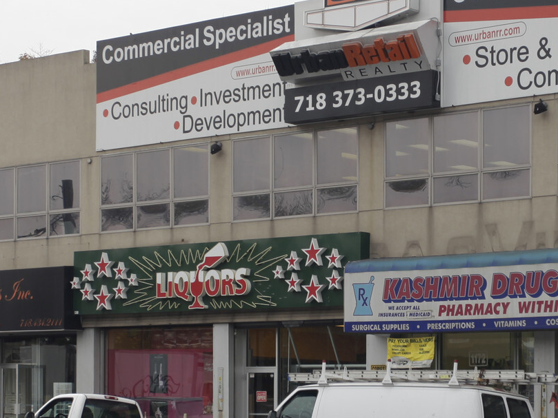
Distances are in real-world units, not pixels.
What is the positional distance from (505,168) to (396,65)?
2.95 m

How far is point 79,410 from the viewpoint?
76.6 ft

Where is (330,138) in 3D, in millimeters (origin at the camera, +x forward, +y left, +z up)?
(27128, -1018, 1401)

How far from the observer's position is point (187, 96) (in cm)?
2939

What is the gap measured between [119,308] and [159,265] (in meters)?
1.52

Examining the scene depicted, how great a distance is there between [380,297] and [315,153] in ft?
11.6

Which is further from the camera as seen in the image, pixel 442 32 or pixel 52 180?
pixel 52 180

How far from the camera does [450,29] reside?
25440mm

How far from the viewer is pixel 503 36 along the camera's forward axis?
24639mm

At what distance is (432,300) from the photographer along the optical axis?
24698mm

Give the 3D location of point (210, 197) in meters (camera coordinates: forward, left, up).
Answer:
(28.83, 1.45, 0.23)

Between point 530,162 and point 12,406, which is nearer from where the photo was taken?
point 530,162

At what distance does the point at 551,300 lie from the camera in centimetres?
2303

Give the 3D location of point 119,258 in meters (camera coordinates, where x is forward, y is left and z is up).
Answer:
(29.83, 3.46, -1.08)

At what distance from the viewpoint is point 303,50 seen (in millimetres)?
26688

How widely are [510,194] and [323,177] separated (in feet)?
13.9

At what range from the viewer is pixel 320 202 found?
27.1m

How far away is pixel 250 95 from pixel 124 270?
4.83m

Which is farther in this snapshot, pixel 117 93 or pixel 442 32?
pixel 117 93

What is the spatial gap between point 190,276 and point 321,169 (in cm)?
374

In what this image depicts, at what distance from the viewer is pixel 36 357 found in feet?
106
